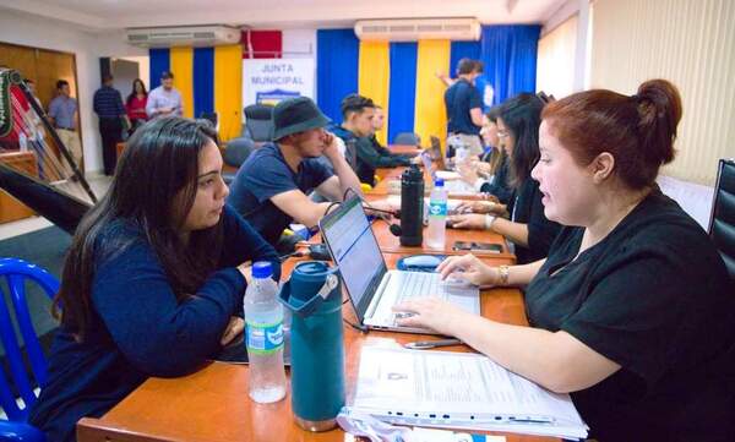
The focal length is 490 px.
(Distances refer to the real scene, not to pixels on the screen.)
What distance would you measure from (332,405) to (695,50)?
301 cm

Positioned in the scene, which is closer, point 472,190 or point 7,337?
point 7,337

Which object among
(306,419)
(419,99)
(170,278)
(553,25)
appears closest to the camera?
(306,419)

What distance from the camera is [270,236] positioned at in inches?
89.1

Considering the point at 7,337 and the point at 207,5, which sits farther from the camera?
the point at 207,5

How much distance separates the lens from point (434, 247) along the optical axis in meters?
1.77

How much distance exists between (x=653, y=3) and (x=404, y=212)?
9.06 ft

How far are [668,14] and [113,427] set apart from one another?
3.65m

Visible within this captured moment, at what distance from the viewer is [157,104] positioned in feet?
26.4

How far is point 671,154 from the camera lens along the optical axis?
99 cm

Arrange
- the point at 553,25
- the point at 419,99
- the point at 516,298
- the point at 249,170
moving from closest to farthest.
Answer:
the point at 516,298
the point at 249,170
the point at 553,25
the point at 419,99

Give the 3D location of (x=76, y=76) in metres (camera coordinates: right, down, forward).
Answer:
(-4.86, -2.41, 8.26)

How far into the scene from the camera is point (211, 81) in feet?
27.9

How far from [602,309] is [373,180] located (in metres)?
3.23

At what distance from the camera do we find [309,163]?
102 inches

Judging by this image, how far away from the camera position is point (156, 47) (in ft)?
28.1

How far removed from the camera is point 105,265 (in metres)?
0.96

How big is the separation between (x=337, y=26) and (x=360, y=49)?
51 centimetres

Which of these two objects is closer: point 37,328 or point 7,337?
point 7,337

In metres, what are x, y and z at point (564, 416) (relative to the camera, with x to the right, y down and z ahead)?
(0.31, 0.31, 0.77)

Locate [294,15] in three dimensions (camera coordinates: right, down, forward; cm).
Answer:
(-108, -304, 731)

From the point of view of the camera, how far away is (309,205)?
2.05 m

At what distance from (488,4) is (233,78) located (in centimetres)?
431
